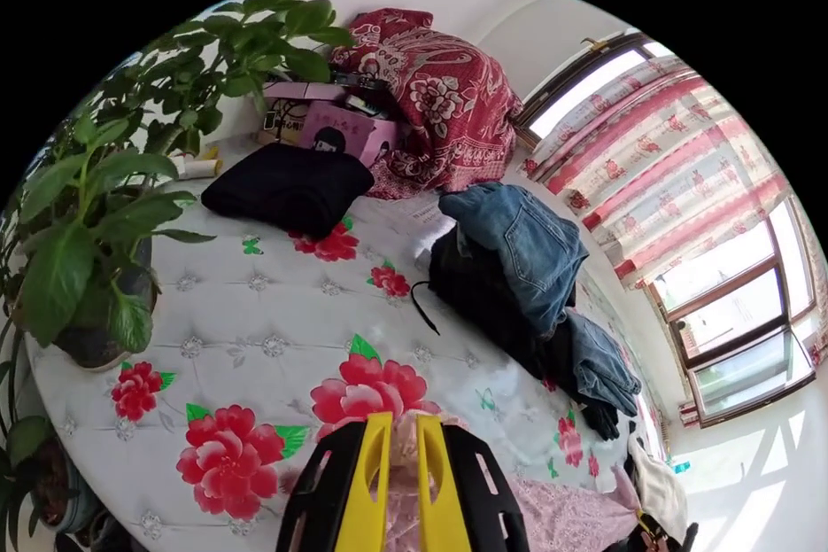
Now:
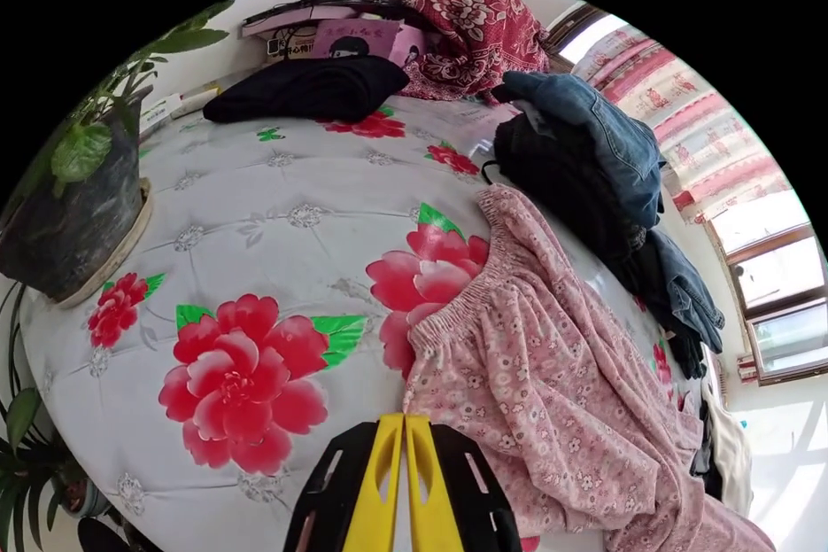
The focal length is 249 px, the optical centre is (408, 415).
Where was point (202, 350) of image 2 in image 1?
[206, 439]
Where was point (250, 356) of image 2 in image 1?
[237, 448]
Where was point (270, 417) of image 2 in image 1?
[249, 487]
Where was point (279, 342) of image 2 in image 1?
[255, 440]
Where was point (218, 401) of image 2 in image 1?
[217, 474]
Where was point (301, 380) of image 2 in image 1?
[268, 466]
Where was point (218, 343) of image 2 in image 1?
[216, 436]
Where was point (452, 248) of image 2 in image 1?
[371, 373]
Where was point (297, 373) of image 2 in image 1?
[265, 461]
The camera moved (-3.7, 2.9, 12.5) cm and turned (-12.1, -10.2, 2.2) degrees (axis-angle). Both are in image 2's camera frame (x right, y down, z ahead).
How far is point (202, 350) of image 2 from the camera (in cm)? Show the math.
Same point in image 1: (206, 439)
Lens distortion: too large to triangulate
Depth ≈ 13.7 cm
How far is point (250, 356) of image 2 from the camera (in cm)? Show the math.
Same point in image 1: (237, 448)
Lens distortion: too large to triangulate
Depth ≈ 14.9 cm
